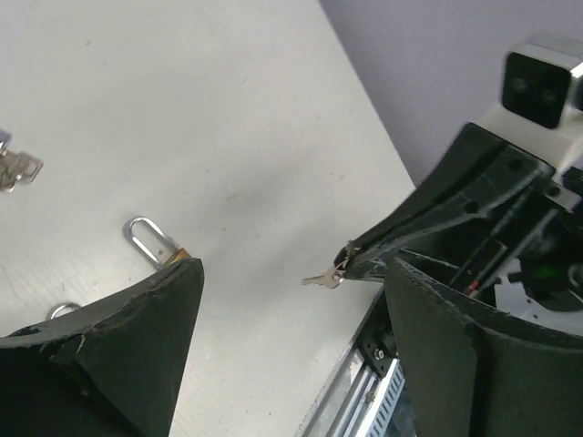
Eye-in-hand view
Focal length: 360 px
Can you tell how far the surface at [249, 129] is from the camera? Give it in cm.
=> 42.5 centimetres
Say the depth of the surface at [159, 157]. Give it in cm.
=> 33.5 centimetres
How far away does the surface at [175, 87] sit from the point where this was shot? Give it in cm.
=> 36.6 centimetres
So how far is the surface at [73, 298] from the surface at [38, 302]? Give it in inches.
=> 0.8 inches
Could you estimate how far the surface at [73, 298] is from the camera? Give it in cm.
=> 25.9 centimetres
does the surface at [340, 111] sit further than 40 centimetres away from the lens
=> yes
